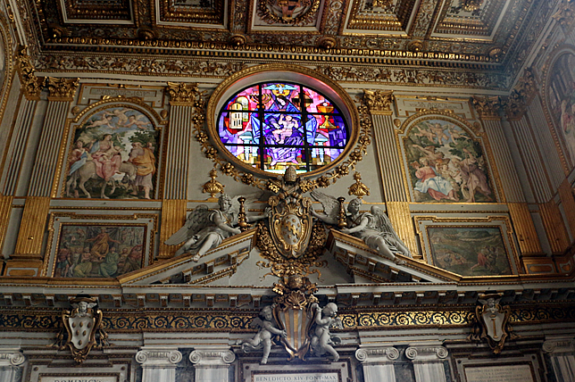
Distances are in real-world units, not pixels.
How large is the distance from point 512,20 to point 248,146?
5726 millimetres

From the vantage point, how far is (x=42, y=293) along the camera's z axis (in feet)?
32.5

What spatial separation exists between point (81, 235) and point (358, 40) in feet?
21.5

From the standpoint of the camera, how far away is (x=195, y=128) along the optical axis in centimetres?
1253

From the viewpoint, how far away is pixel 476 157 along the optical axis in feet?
41.9

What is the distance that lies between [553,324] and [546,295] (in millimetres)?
445

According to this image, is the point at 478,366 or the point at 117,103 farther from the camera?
the point at 117,103

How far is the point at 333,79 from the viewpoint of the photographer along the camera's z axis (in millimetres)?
13474

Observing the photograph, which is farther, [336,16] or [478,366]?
[336,16]

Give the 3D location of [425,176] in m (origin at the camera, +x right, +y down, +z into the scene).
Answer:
(2.49, -0.27, 12.33)

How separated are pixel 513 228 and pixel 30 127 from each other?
8.57 m

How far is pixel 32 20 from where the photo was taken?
41.2ft

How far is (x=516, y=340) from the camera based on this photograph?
34.6 feet

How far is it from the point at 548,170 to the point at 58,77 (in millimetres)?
9211

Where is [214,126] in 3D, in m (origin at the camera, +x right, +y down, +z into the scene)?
(-1.33, -1.19, 12.57)

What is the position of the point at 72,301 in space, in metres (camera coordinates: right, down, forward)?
(-3.06, 1.57, 9.98)

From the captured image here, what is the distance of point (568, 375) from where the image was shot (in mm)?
10278

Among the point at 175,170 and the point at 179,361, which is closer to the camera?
the point at 179,361

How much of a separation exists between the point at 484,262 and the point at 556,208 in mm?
1784

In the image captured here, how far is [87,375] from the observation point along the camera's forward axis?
384 inches

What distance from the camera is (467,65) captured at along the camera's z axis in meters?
13.9
